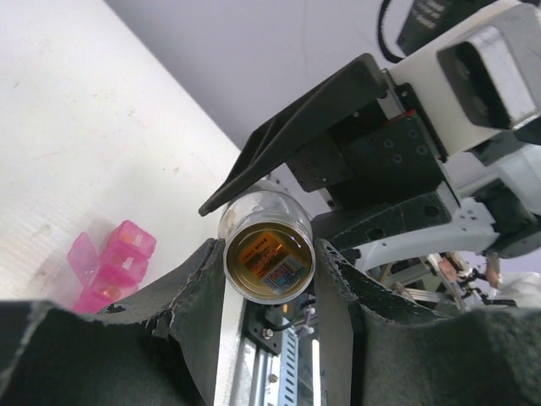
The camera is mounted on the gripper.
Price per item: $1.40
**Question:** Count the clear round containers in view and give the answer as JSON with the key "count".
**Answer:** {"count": 1}

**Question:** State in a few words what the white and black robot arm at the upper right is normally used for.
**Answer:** Grasping and moving objects

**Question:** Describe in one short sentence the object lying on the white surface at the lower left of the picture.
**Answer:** It is a translucent pink object made up of blocky, cube-like sections.

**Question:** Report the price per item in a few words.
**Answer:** $1.40 per item

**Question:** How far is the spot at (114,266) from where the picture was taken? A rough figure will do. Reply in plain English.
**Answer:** Maybe 285 millimeters.

